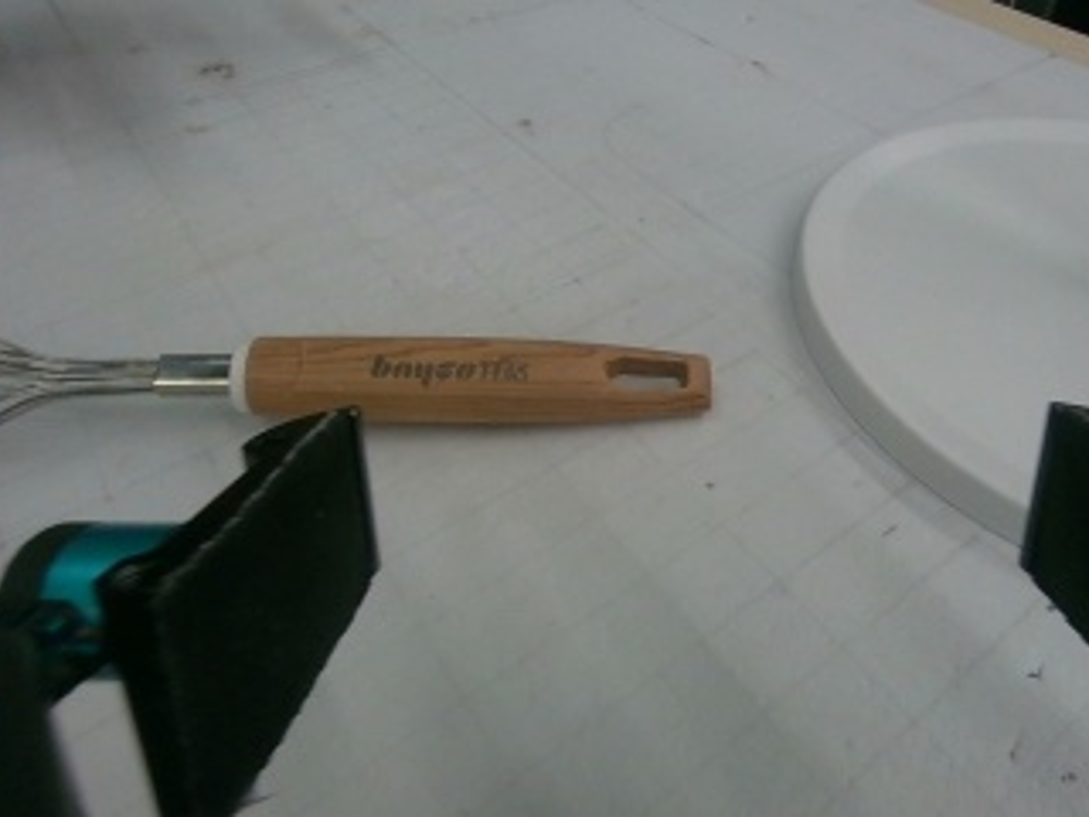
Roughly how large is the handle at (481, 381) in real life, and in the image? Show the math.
True size ≈ 11.9 cm
Edges: (243, 381), (709, 381)
Apparent size = 709 - 243 = 466 px
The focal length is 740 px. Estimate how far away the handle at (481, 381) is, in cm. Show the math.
Distance from the camera = focal length * true size / apparent size = 740 * 11.9 / 466 = 18.9 cm
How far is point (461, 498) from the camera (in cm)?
18.3
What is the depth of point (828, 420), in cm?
19.9
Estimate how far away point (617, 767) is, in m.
0.141
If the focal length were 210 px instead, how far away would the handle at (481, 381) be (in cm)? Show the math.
Distance from the camera = focal length * true size / apparent size = 210 * 11.9 / 466 = 5.4 cm
